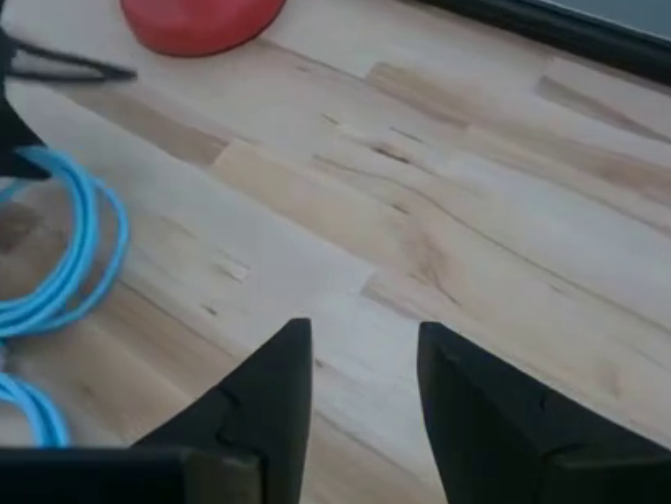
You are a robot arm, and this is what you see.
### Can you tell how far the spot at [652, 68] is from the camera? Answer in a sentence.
The estimated depth of the spot at [652, 68] from the camera is 389mm.

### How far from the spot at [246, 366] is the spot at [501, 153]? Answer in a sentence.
The estimated distance from the spot at [246, 366] to the spot at [501, 153] is 334mm.

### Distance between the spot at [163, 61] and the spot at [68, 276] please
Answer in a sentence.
Measured in 3D, the distance from the spot at [163, 61] to the spot at [68, 276] is 212mm.

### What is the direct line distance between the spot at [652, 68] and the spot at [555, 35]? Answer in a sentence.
The real-world distance between the spot at [652, 68] and the spot at [555, 35] is approximately 72mm.

